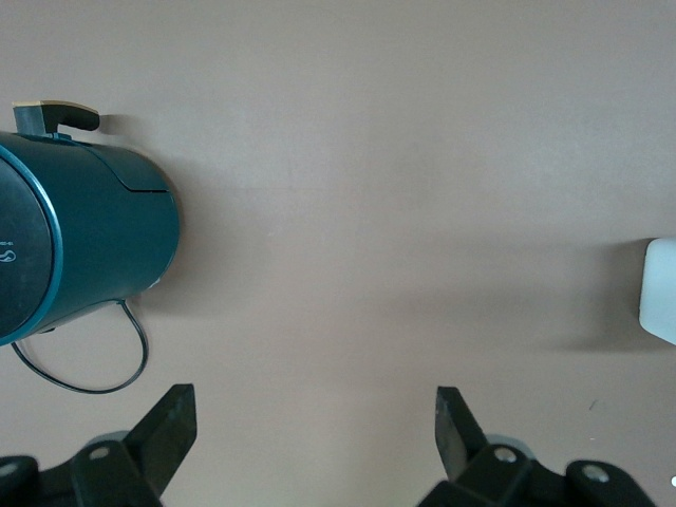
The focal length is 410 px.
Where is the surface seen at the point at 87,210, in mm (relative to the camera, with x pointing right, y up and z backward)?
(-251, 47, -401)

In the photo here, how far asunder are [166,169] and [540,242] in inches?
21.91

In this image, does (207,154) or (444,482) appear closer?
(444,482)

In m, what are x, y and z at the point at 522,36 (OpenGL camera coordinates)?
(0.251, 0.307, -0.562)

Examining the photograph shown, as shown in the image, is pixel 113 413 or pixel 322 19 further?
pixel 113 413

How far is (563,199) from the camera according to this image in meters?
0.590

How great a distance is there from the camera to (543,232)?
1.957 feet

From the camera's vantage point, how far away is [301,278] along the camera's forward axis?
61.4 centimetres

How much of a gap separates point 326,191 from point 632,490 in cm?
53.4

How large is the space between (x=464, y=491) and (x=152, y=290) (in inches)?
24.51

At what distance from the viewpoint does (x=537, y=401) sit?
2.063 feet

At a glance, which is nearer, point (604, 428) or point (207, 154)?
point (207, 154)

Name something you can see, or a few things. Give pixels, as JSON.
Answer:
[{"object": "bin", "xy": [661, 302]}]

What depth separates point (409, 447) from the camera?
0.645 meters

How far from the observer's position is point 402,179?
0.592m

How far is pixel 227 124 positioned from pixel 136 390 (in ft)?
1.441

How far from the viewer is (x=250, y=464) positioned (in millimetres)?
657

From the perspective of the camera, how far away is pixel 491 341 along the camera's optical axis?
61.9cm
